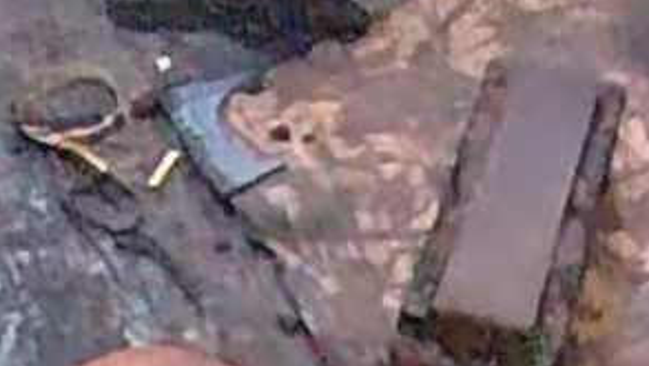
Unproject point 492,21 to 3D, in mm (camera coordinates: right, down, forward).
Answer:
(106, -103, 865)

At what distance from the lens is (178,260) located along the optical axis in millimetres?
764

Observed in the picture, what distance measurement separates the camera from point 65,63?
0.862 meters

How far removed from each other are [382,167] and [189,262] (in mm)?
135

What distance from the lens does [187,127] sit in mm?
834

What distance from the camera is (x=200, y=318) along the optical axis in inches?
29.23

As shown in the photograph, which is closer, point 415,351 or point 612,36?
point 415,351

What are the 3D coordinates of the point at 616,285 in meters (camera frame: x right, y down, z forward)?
(0.155, 0.054, 0.747)

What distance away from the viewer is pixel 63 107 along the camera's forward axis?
2.776ft

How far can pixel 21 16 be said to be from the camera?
86.7cm

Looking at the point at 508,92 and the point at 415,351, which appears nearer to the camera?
the point at 415,351

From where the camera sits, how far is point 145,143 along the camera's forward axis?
2.739ft

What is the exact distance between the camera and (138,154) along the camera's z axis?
82.9 cm

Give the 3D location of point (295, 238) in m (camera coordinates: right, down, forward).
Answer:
(-0.017, 0.032, 0.789)

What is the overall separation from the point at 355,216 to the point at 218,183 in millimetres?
85

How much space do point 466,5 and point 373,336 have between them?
0.832 ft

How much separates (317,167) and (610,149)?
16.9 centimetres

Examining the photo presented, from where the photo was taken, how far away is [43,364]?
0.722 m

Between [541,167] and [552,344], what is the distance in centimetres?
12.5

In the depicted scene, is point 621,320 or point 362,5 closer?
point 621,320

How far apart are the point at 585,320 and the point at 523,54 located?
0.202m
